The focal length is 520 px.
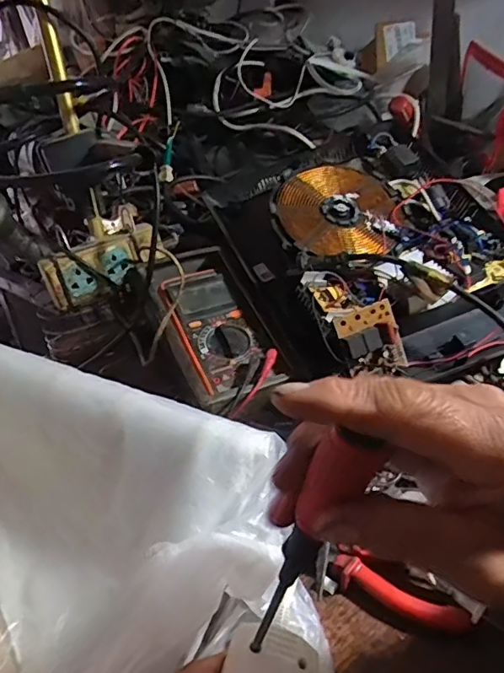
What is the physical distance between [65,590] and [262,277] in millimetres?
395

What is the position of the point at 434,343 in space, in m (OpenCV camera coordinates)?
(0.187, 0.007, 0.533)

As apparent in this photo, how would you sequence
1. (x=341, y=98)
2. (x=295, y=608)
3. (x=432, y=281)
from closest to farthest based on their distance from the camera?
(x=295, y=608) → (x=432, y=281) → (x=341, y=98)

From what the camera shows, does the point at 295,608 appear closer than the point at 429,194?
Yes

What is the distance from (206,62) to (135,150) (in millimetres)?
623

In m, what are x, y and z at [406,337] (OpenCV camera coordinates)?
(0.159, 0.001, 0.532)

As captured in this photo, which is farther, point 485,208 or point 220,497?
point 485,208

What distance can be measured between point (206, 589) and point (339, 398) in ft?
0.534

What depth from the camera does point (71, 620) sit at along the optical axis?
30.5cm

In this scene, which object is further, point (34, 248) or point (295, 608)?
point (34, 248)

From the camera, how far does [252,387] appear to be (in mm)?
491

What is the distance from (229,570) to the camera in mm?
277

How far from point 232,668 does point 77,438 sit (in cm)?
17.5

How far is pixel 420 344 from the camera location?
530mm

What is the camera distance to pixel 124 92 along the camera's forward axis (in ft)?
3.451

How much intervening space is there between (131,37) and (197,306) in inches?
28.66

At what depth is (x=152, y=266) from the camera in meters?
0.550

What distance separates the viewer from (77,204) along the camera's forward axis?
60.1 centimetres

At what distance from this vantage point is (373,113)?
0.909 metres

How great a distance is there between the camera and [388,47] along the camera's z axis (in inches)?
42.46

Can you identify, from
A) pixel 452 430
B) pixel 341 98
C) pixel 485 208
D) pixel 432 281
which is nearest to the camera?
pixel 452 430

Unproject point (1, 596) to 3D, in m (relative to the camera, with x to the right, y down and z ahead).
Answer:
(-0.158, 0.164, 0.327)

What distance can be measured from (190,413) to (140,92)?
890 mm
